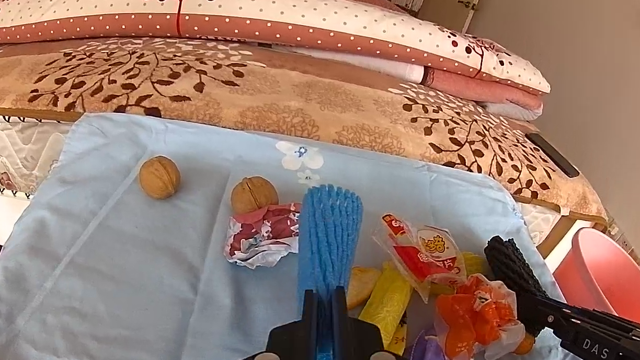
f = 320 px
### Who's farther from the camera here, the pink bin or the nut at pixel (x=256, y=193)?
A. the nut B. the pink bin
B

### I'm wondering whether the nut at pixel (x=256, y=193) is less wide than 2 cm.
A. No B. Yes
A

### Which is nearer to the camera, would you say: the leaf-patterned blanket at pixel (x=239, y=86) or the snack bag at pixel (x=425, y=254)?
A. the leaf-patterned blanket B. the snack bag
B

